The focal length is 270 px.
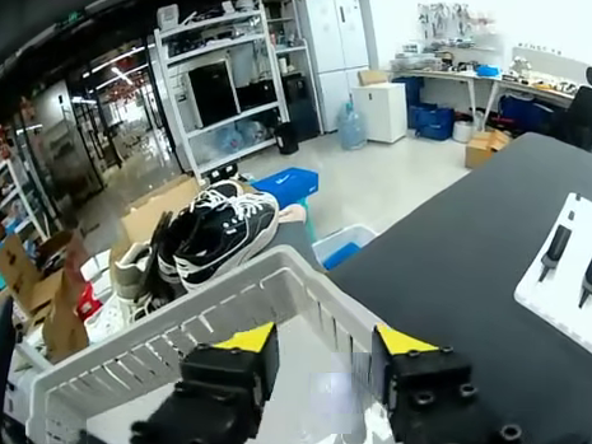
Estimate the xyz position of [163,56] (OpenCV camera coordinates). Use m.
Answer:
(-1.372, -1.622, 2.066)

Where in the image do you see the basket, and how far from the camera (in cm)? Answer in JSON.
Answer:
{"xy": [223, 299], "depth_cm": 22.2}

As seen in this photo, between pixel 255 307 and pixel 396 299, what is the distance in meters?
0.139

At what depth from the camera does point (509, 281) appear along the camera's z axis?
0.708 feet

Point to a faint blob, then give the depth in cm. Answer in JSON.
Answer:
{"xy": [329, 392], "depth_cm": 18.8}

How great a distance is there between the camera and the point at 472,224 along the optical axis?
305 mm

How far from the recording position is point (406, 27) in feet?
9.343

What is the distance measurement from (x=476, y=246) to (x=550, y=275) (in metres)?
0.105

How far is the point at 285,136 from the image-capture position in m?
2.894

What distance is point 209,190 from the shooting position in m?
0.635

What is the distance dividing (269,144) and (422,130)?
1.738 metres

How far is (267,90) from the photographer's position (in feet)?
9.318

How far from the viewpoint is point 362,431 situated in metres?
0.152

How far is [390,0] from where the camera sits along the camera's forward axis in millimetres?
2612

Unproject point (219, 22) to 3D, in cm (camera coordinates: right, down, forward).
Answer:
(-90.0, -213.3, 222.5)

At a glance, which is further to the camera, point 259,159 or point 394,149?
point 259,159

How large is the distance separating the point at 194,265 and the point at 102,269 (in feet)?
2.864

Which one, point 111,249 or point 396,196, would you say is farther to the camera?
point 396,196

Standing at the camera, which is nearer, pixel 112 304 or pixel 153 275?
pixel 153 275
